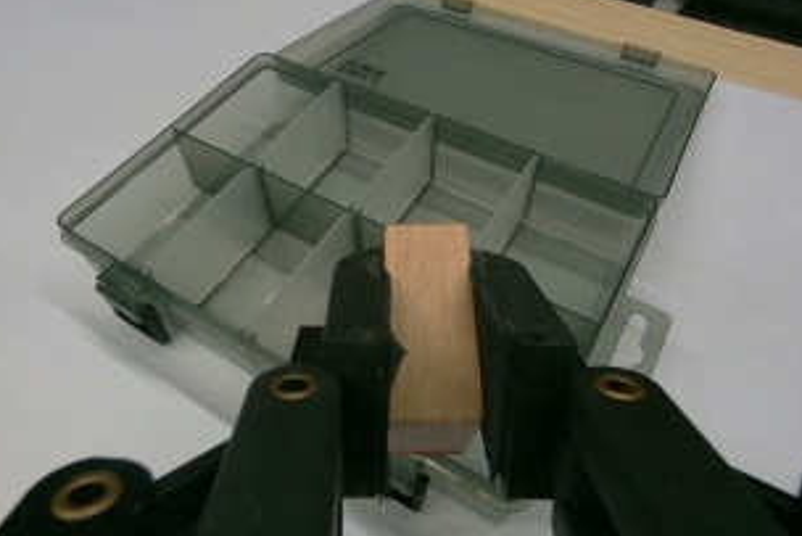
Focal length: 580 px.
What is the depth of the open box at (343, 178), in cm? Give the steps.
Physical size ≈ 25.6 cm
Opposite edges: (95, 184), (672, 171)
Size in pixels = √((672 - 95)² + (184 - 171)²) = 577 px
Distance from the camera = focal length × physical size / size in pixels = 580 × 25.6 / 577 = 25.7 cm
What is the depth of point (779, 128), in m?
0.296
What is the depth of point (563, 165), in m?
0.228
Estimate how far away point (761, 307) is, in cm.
23.4
